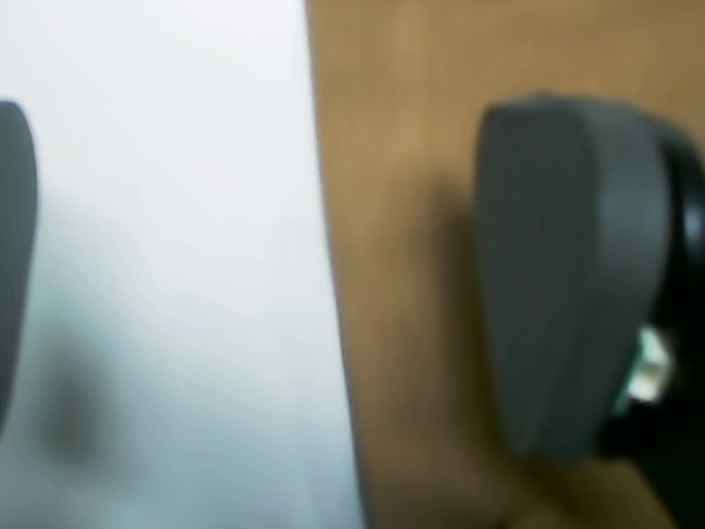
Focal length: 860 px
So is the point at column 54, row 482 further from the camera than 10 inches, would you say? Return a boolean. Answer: false
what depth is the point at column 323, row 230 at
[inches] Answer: Close to 6.2 inches.
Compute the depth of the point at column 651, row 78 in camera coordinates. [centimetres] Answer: The camera is 15.2 centimetres from the point at column 651, row 78.
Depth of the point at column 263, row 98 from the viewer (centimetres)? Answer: It's about 15.2 centimetres away.
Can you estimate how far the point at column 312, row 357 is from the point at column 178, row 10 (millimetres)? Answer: They're about 68 millimetres apart.
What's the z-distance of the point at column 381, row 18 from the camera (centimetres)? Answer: I'd estimate 14.6 centimetres.
